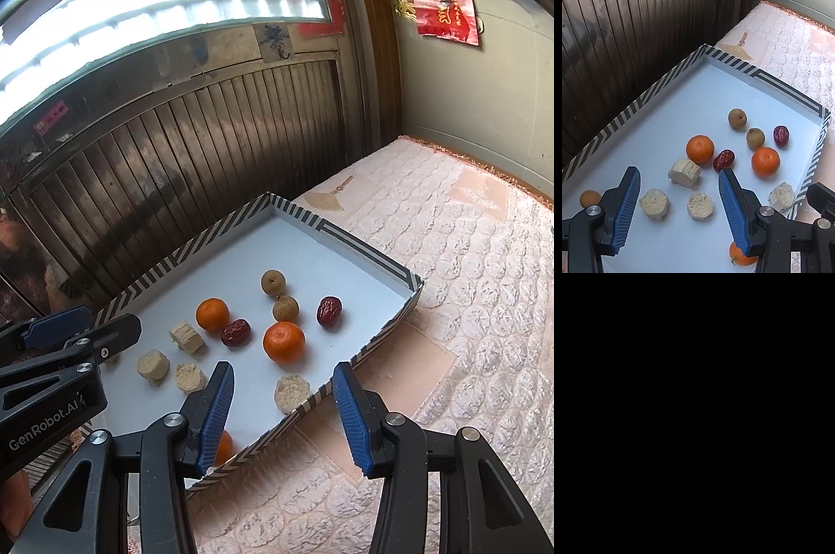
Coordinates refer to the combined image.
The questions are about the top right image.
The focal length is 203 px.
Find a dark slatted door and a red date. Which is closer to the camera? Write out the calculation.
Dark slatted door: at (583, 41), depth: about 24.6 cm
Red date: at (723, 159), depth: about 21.8 cm
Comparison: 21.8 < 24.6
Answer: red date
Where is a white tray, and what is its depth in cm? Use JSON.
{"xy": [713, 81], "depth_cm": 30.7}
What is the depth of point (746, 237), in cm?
6.6
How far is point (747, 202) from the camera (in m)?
0.084
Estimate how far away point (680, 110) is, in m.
0.278
